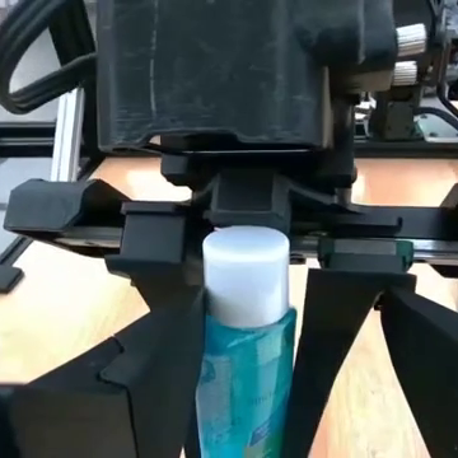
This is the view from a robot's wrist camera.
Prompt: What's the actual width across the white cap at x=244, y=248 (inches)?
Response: The span of the white cap at x=244, y=248 from edge to edge is 0.8 inches.

